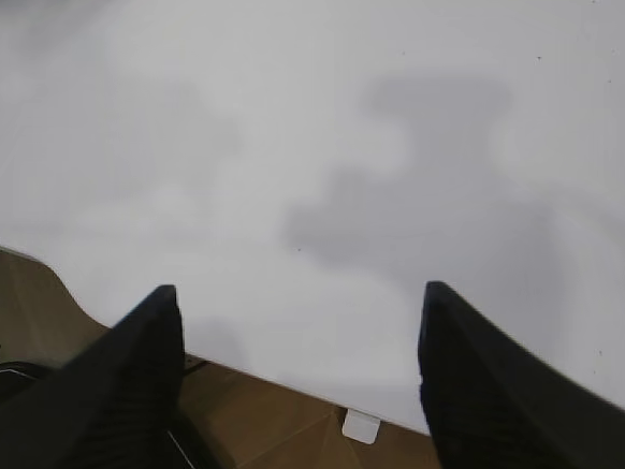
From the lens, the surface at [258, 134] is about 0.360 meters away.
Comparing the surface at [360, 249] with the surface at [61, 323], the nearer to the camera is the surface at [360, 249].
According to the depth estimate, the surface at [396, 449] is 1.050 meters from the camera.
